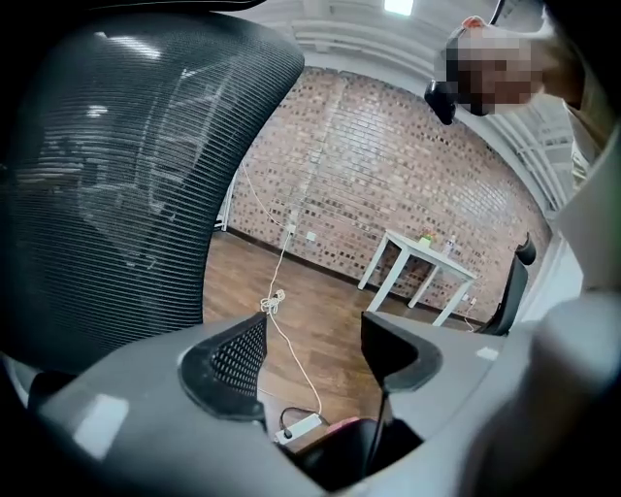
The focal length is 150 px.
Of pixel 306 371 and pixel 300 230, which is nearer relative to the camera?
pixel 306 371

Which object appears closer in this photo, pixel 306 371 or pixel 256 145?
pixel 306 371

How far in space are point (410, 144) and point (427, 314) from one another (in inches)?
77.80

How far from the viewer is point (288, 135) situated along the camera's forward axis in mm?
1364

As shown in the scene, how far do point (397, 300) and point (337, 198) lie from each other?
1.398 m

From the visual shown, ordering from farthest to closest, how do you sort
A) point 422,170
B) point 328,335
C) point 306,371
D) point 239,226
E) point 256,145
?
point 239,226, point 256,145, point 422,170, point 328,335, point 306,371

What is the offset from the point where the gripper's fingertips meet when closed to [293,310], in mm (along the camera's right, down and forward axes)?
(-145, 430, 901)

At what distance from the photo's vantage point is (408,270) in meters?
1.483

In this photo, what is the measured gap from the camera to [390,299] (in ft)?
5.100

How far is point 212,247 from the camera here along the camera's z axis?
135.2 cm

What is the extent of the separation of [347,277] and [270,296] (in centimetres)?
93.9

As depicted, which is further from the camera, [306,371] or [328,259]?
[328,259]

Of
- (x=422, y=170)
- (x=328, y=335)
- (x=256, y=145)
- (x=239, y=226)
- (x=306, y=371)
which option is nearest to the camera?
(x=306, y=371)

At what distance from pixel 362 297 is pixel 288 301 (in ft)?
2.639

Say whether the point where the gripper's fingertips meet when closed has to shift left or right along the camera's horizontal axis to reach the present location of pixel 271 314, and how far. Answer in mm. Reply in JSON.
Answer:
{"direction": "left", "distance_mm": 282}

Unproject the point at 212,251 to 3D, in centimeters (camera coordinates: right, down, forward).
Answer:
(-99.0, 7.7, 128.0)

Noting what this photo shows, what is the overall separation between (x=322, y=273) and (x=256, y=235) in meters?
0.919

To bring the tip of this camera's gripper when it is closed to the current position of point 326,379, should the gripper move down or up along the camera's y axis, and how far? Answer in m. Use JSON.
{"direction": "down", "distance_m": 0.655}

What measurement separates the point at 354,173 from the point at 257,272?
1344 millimetres

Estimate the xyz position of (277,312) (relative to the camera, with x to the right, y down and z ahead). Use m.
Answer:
(-0.238, 0.471, 0.945)

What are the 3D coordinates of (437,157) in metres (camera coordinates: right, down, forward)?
(1.322, -0.918, 1.132)

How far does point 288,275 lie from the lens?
1412 millimetres

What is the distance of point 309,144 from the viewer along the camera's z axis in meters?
1.356

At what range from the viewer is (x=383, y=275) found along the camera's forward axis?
1.569 metres

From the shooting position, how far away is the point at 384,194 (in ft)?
4.439

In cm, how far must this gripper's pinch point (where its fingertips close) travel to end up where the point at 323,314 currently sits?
106.9

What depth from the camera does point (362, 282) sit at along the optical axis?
61.94 inches
